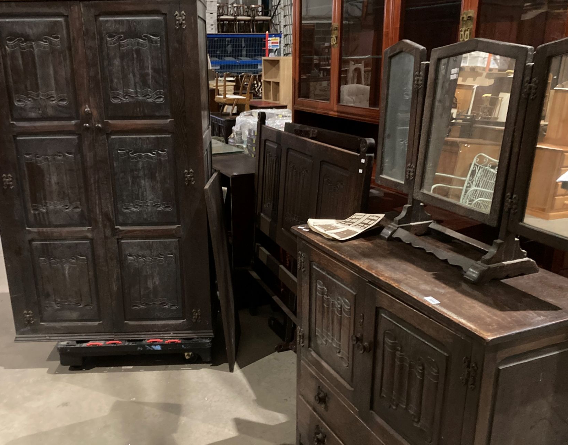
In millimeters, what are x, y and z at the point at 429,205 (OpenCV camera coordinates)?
(528, -60, 1928)

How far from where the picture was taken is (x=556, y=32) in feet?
4.57

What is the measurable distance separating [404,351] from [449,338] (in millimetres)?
186

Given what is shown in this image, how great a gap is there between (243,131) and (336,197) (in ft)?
7.92

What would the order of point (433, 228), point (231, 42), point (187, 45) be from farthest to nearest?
1. point (231, 42)
2. point (187, 45)
3. point (433, 228)

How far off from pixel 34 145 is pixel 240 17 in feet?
27.2

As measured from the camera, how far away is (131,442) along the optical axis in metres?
2.12

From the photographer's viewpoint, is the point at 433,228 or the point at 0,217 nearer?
the point at 433,228

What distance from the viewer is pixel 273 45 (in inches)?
290

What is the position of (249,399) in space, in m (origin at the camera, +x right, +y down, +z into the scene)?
(-0.16, 0.81, 2.39)

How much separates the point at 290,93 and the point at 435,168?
15.8 ft

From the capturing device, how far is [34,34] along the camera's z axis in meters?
2.17

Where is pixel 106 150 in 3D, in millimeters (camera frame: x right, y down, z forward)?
(-795, -321, 2322)

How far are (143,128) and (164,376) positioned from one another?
121 centimetres

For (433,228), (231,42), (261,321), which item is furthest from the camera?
(231,42)

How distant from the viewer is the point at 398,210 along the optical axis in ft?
6.69

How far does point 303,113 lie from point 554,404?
6.16ft

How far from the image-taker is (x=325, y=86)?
2.40m

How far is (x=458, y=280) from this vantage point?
1338mm

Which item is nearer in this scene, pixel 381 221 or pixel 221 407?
pixel 381 221

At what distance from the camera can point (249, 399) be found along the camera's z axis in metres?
2.39

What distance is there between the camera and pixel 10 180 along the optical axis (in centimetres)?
234
